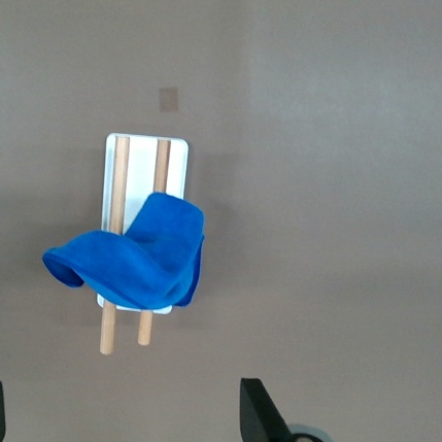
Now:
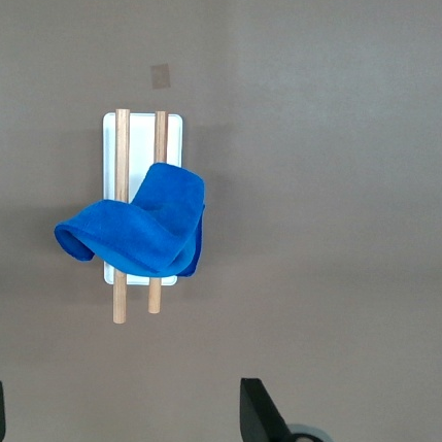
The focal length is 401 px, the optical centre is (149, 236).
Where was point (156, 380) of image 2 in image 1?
[144, 408]
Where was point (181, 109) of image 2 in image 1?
[188, 135]
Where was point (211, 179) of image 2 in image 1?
[214, 208]
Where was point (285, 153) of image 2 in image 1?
[293, 186]
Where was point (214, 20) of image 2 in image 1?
[228, 45]
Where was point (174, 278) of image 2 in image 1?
[168, 308]
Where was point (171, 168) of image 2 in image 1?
[170, 199]
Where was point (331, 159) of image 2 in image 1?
[340, 195]
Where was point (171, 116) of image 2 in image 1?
[175, 143]
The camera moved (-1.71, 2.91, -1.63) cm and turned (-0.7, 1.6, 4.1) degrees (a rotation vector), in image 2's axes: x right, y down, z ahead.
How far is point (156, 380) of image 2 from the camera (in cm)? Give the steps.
Match in image 1: (144, 408)
Lens distortion: small
Corrected for the turn = (144, 408) rotated by (0.7, -1.6, -4.1) degrees = (145, 403)
Shift in y = 403 − 380 = 23 px
Pixels from centre = 403 − 236 = 167 px
Depth = (focal length × move down − pixels from centre × move ahead) ÷ shift = (401 × 2.91 − 167 × (-1.63)) ÷ 23 = (1166.91 − (-272.21)) ÷ 23 = 1439.12 ÷ 23 = 62.6 cm
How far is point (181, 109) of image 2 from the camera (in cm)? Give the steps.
Match in image 1: (188, 135)
Lens distortion: small
Corrected for the turn = (188, 135) rotated by (0.7, -1.6, -4.1) degrees = (169, 128)
Shift in y = 128 − 109 = 19 px
Pixels from centre = 128 − 236 = -108 px
Depth = (focal length × move down − pixels from centre × move ahead) ÷ shift = (401 × 2.91 − (-108) × (-1.63)) ÷ 19 = (1166.91 − 176.04) ÷ 19 = 990.87 ÷ 19 = 52.2 cm
